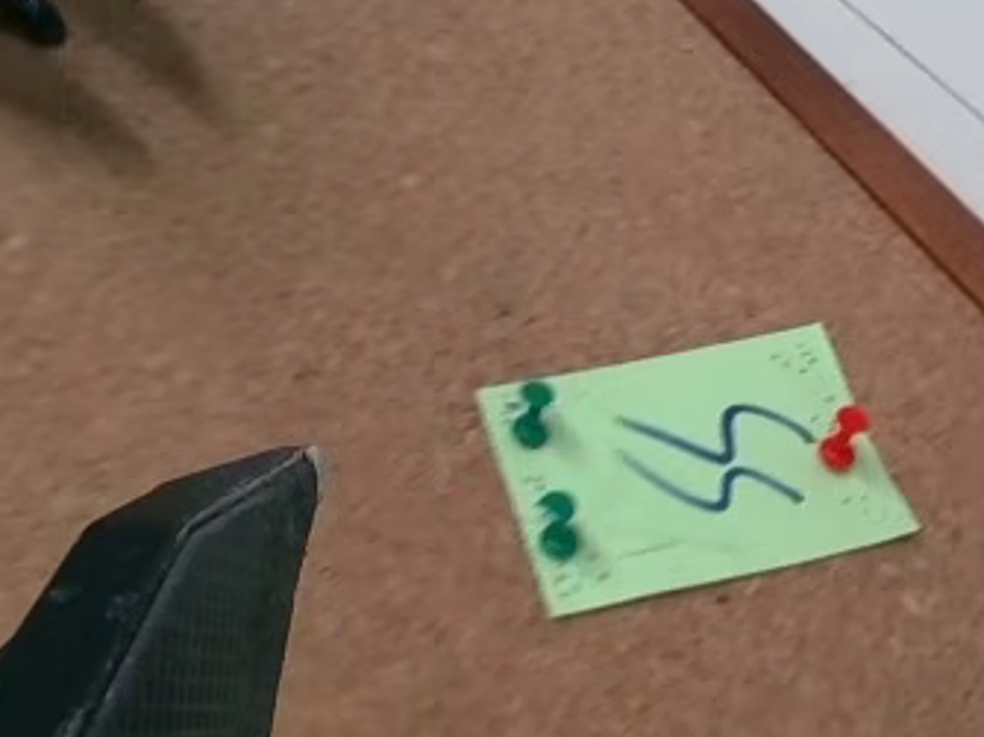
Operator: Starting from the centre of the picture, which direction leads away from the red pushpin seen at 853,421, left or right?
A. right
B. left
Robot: B
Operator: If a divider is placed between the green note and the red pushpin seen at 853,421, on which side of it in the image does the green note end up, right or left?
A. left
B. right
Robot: A
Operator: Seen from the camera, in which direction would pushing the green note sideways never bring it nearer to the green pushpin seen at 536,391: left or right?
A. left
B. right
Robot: B
